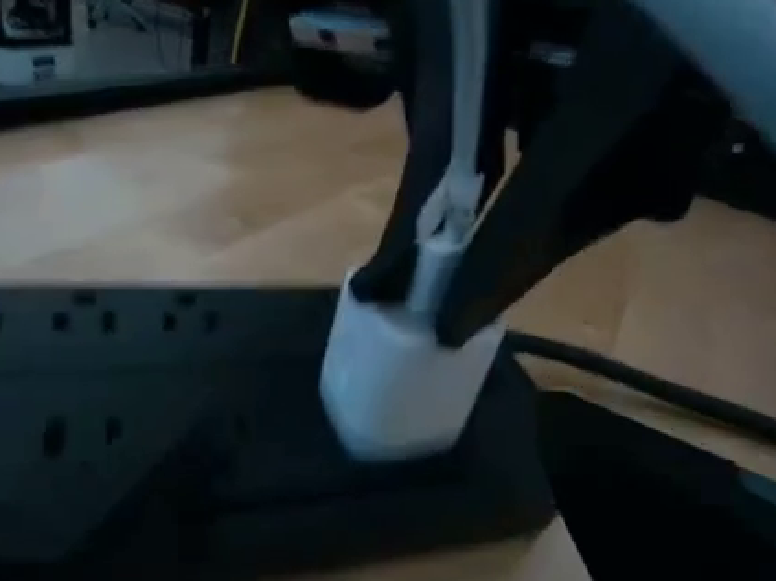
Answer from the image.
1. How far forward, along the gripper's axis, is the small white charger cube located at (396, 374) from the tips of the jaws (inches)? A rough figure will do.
About 2 in.
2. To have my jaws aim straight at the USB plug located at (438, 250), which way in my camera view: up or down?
That's a move up.
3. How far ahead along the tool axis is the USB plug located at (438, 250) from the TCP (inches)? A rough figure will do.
Close to 2 in.
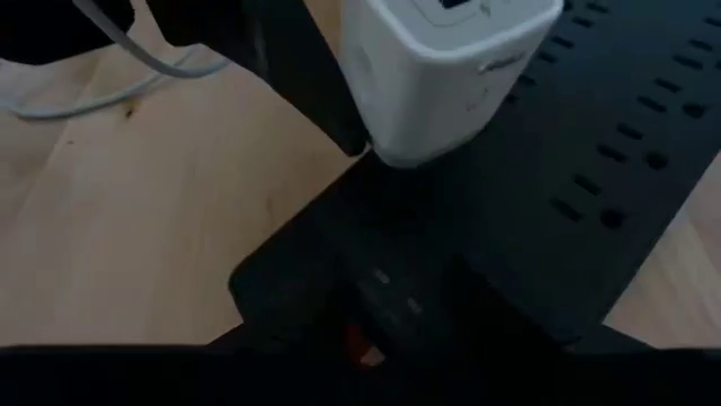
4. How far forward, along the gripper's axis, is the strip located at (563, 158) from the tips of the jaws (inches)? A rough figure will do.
About 1 in.
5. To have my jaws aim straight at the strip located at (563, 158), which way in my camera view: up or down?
That's a move up.
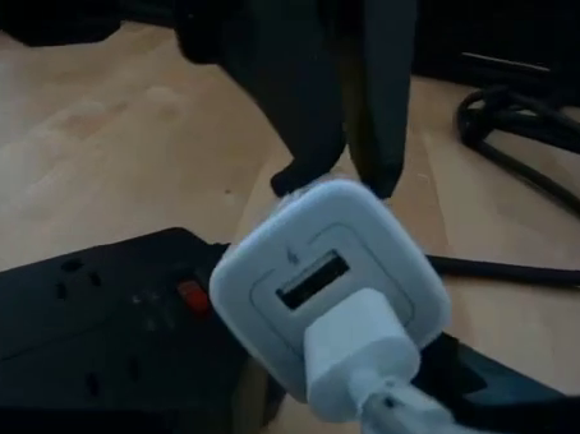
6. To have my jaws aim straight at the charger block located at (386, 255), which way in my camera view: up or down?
That's a move up.
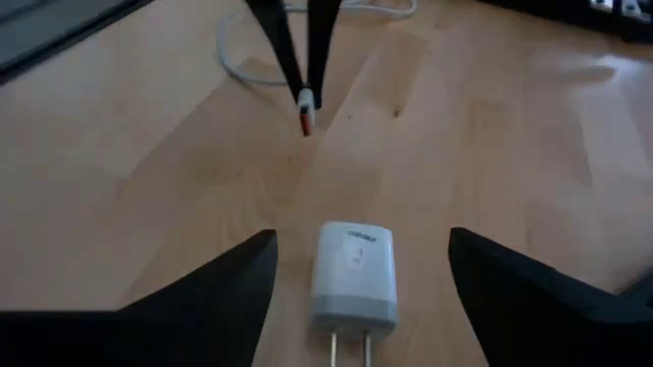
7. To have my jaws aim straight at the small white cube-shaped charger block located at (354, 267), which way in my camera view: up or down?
That's a move down.
